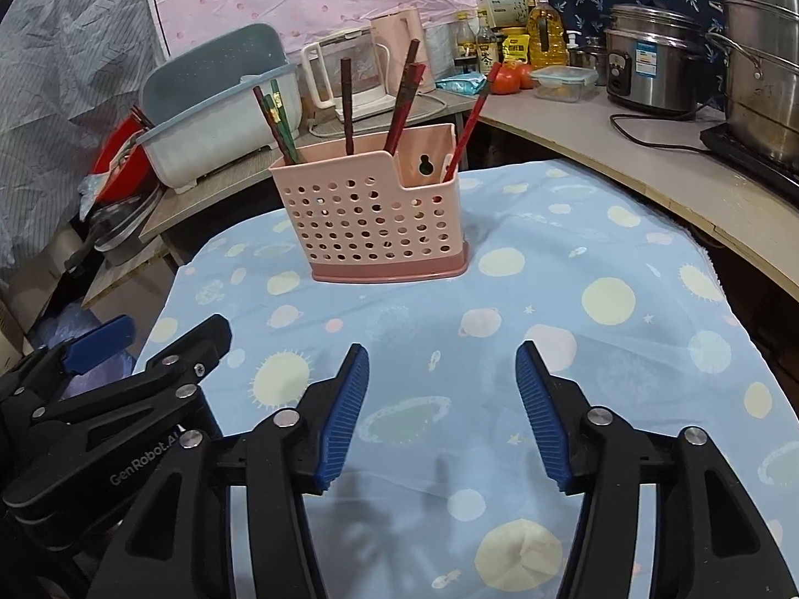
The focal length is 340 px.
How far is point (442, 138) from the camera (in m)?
0.33
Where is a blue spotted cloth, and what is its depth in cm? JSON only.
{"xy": [444, 512], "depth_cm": 18.3}
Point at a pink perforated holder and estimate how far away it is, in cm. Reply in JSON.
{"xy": [371, 216], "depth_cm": 32.4}
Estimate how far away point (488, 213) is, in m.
0.45
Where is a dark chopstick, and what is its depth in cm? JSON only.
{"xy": [343, 62], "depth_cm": 22.7}
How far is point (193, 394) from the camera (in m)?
0.07
